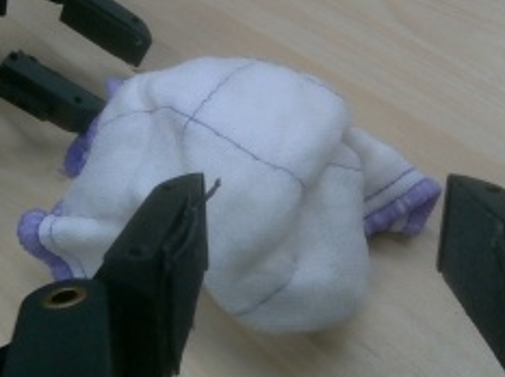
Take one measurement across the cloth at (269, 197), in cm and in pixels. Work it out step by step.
True size ≈ 14.2 cm
Opposite edges: (70, 146), (416, 235)
Size in the image = sqrt((416 - 70)^2 + (235 - 146)^2) = 357 px
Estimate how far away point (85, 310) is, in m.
0.060
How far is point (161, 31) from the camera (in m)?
0.259
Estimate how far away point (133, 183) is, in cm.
12.0
